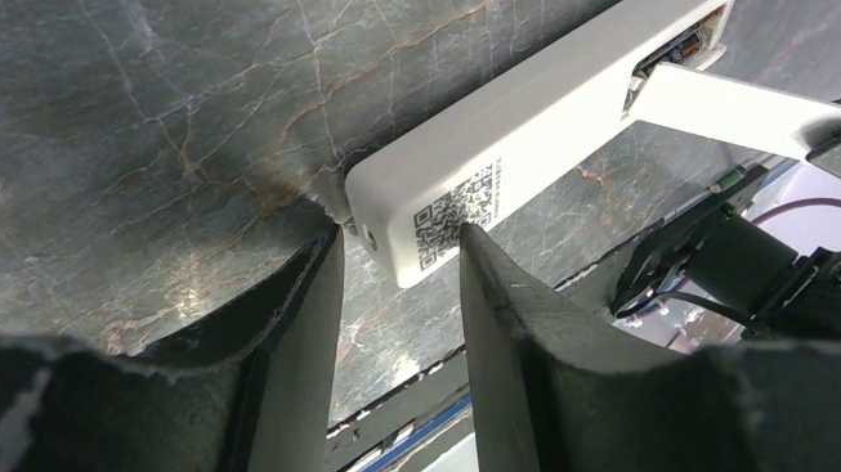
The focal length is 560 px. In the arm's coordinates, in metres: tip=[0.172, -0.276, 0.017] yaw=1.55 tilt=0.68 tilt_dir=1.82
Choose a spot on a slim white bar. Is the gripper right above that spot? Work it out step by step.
Slim white bar: at (546, 120)
Going straight down, the gripper lands at: (398, 235)
Gap right in the picture ~ 0.040 m
Gap up in the picture ~ 0.027 m
Picture right, in the arm's axes = (cos(yaw), sin(yaw)) = (cos(1.55), sin(1.55)) = (0.021, 1.000)
Picture up, in the arm's axes = (-sin(yaw), cos(yaw)) = (-1.000, 0.021)
Move = gap right * picture right + gap up * picture up = 0.040 * (0.021, 1.000) + 0.027 * (-1.000, 0.021) = (-0.026, 0.041) m
Target = tip + move = (0.172, -0.276) + (-0.026, 0.041) = (0.146, -0.235) m
Length of the move = sqrt((-0.026)**2 + 0.041**2) = 0.049 m
Lined up (within 0.02 m)? 0.049 >= 0.02, so no
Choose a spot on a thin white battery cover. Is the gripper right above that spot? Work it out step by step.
Thin white battery cover: at (739, 109)
Going straight down, the gripper lands at: (398, 235)
Gap right in the picture ~ 0.101 m
Gap up in the picture ~ 0.017 m
Picture right, in the arm's axes = (cos(yaw), sin(yaw)) = (cos(1.55), sin(1.55)) = (0.021, 1.000)
Picture up, in the arm's axes = (-sin(yaw), cos(yaw)) = (-1.000, 0.021)
Move = gap right * picture right + gap up * picture up = 0.101 * (0.021, 1.000) + 0.017 * (-1.000, 0.021) = (-0.015, 0.101) m
Target = tip + move = (0.172, -0.276) + (-0.015, 0.101) = (0.157, -0.175) m
Length of the move = sqrt((-0.015)**2 + 0.101**2) = 0.102 m
Lined up (within 0.02 m)? 0.102 >= 0.02, so no
